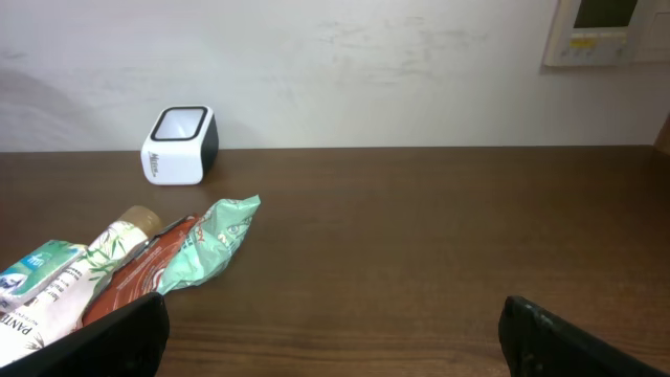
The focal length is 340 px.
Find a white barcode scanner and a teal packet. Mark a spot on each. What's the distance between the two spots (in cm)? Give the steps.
White barcode scanner: pixel (180, 148), depth ≈ 49.5 cm
Teal packet: pixel (215, 237), depth ≈ 32.9 cm
Offset across the image ≈ 15.1 cm
Depth offset = 49.5 - 32.9 = 16.6 cm
Straight-line distance = sqrt(offset across the image^2 + depth offset^2) = sqrt(15.1^2 + 16.6^2) = 22.4 cm
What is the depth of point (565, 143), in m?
0.625
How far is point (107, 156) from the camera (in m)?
0.625
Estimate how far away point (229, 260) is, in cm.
33.5
